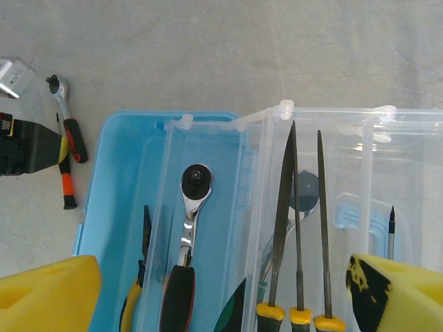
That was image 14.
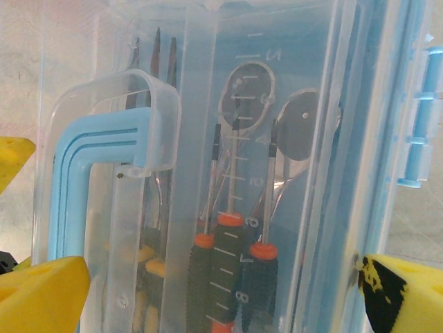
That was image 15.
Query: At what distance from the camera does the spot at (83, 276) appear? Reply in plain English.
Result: Judging by eye, the spot at (83, 276) is 92 millimeters from the camera.
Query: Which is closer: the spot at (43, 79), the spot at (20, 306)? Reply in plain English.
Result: Looking at the spot at (43, 79) and the spot at (20, 306), the camera sits closer to the spot at (20, 306).
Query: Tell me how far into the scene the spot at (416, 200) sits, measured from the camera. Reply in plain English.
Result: The distance between the lens and the spot at (416, 200) is 153 millimeters.
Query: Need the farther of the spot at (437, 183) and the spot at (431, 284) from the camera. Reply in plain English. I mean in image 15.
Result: Comparing the spot at (431, 284) and the spot at (437, 183), the more distant object is the spot at (437, 183).
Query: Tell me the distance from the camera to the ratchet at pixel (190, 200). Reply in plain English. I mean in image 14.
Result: The camera sees the ratchet at pixel (190, 200) at a depth of 215 millimeters.
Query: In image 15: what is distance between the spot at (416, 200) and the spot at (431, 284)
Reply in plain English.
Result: The distance of the spot at (416, 200) from the spot at (431, 284) is about 103 millimeters.
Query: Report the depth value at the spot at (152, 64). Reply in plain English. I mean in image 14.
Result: The distance from the camera to the spot at (152, 64) is 365 millimeters.
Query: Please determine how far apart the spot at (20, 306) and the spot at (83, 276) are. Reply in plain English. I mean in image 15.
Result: The straight-line distance between the spot at (20, 306) and the spot at (83, 276) is 28 millimeters.
